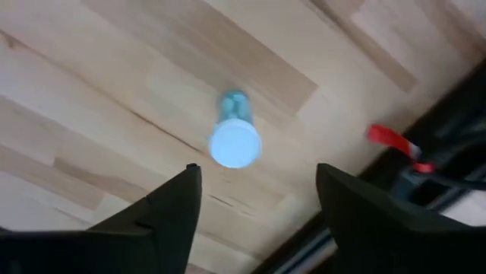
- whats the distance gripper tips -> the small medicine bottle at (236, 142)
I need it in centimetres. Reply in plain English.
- 2.7 cm from the fingertips.
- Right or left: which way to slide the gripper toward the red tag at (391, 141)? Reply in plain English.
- My answer: right.
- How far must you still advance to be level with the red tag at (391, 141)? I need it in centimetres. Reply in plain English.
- The red tag at (391, 141) is 8.0 cm ahead.
